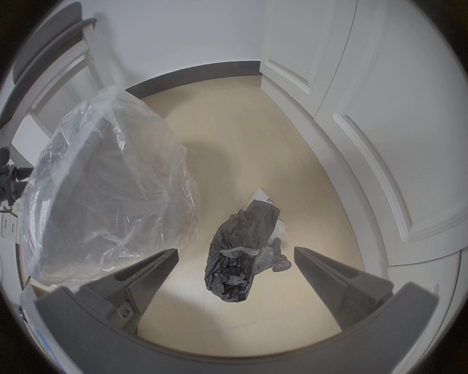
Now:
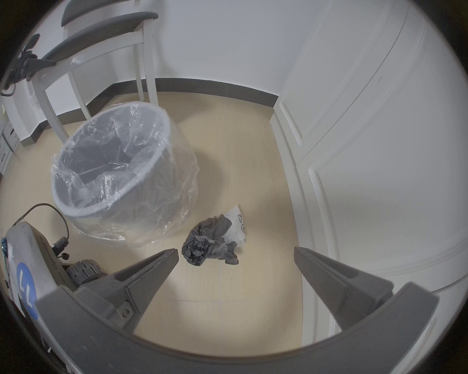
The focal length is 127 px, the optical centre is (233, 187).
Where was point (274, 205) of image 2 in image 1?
[304, 175]
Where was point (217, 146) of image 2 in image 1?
[211, 128]
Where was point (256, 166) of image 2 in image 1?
[266, 136]
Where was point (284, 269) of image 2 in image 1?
[340, 251]
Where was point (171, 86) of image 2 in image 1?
[144, 91]
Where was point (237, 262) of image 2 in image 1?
[289, 265]
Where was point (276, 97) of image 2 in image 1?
[258, 62]
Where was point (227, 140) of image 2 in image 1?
[221, 119]
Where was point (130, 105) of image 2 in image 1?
[80, 108]
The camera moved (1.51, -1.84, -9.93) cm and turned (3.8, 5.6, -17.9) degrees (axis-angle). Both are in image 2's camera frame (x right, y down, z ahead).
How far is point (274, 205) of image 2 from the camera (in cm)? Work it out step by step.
Same point in image 1: (304, 175)
Lens distortion: too large to triangulate
Depth by eye ~ 43.1 cm
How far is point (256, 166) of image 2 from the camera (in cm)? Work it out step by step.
Same point in image 1: (266, 136)
Lens distortion: small
Corrected for the turn = (266, 136) rotated by (-3.8, -5.6, 17.9) degrees = (265, 157)
Parallax in x = 265 - 256 = 9 px, too small to triangulate
Depth by eye ~ 49.3 cm
